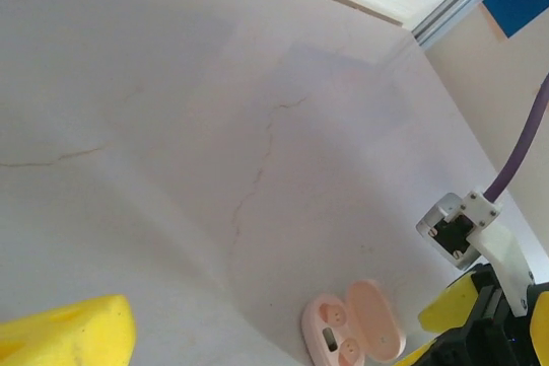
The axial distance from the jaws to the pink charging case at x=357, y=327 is 0.14 m.
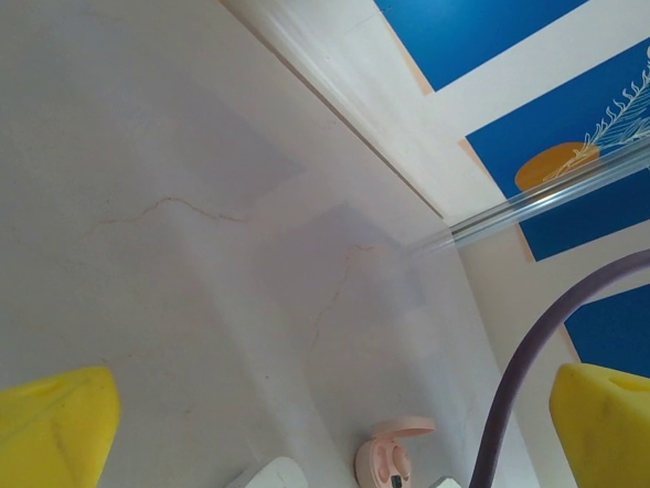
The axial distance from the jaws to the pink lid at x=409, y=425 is 0.15 m.
